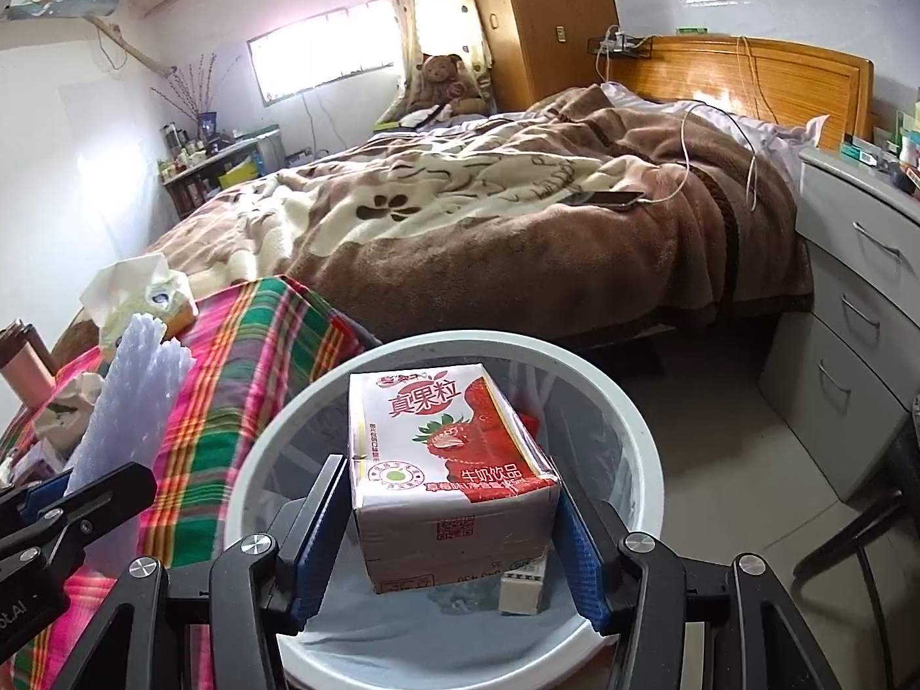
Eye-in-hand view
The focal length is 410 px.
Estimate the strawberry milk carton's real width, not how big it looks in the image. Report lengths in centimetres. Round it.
5 cm.

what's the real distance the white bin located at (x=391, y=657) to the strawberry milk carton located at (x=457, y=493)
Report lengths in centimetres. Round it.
15 cm.

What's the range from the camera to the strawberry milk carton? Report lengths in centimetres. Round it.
10 cm.

